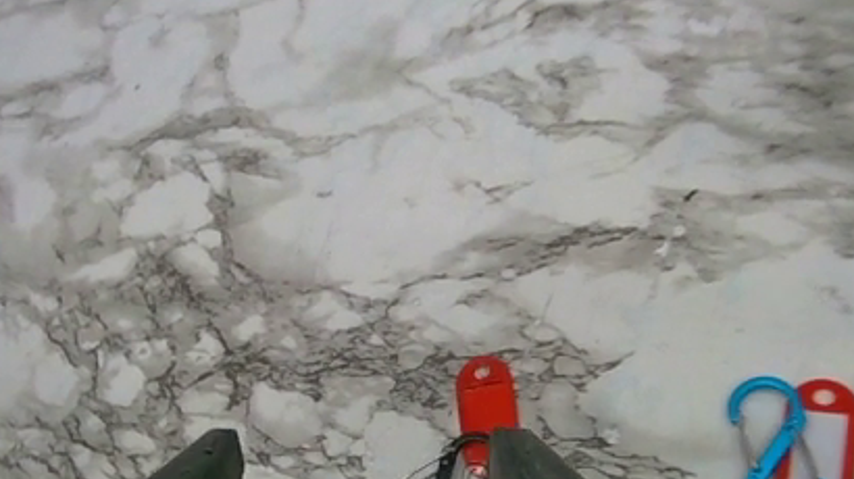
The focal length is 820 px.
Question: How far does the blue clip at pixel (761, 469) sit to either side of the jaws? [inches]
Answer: Right: 5 in

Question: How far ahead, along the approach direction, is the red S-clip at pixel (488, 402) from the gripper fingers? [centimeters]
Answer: Roughly 10 cm

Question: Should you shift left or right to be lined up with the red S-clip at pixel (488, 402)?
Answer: Right

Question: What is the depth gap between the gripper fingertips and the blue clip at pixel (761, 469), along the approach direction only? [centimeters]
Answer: Roughly 5 cm

